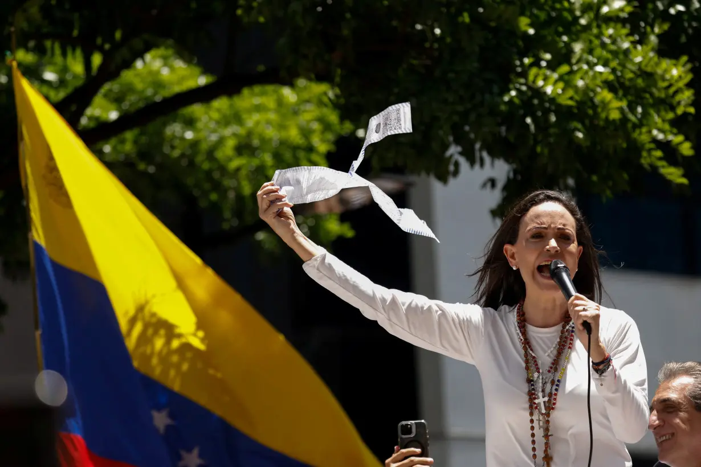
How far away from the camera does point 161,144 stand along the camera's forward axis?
17.7 metres

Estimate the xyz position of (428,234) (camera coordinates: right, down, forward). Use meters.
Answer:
(0.26, 0.00, 7.77)

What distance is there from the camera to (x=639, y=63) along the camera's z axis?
11.9 metres

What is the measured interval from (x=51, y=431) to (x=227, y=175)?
12743 mm

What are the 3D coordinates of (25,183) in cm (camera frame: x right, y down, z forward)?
(-142, -22, 1037)

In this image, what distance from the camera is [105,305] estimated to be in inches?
382

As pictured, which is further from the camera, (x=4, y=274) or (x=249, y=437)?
(x=4, y=274)

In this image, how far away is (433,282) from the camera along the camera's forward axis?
2128 cm

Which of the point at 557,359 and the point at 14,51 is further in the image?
the point at 14,51

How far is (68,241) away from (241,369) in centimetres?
92

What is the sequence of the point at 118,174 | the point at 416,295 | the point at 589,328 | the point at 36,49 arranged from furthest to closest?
the point at 118,174 → the point at 36,49 → the point at 416,295 → the point at 589,328

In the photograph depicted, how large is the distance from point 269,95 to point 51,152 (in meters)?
9.79

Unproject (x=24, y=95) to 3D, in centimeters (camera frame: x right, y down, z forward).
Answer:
(-144, -61, 1049)

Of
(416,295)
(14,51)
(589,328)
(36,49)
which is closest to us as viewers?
(589,328)

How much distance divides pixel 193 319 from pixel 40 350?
0.64m

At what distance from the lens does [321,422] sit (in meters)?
9.79

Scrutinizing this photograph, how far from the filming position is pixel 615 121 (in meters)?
11.7

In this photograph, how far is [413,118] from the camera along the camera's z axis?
11.6 meters

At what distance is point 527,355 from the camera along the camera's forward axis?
287 inches

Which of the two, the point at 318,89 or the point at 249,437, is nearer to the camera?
the point at 249,437

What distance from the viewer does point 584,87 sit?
11617 mm

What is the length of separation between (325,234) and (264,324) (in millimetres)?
9056

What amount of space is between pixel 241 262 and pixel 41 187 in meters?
15.6
